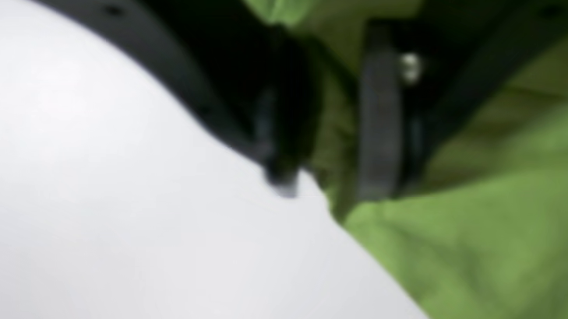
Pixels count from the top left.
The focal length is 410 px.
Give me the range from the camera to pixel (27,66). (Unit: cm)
11.7
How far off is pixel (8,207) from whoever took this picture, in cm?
12.1
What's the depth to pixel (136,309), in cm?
11.9
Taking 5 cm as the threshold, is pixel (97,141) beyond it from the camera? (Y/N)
Y
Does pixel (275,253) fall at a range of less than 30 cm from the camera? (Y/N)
Y
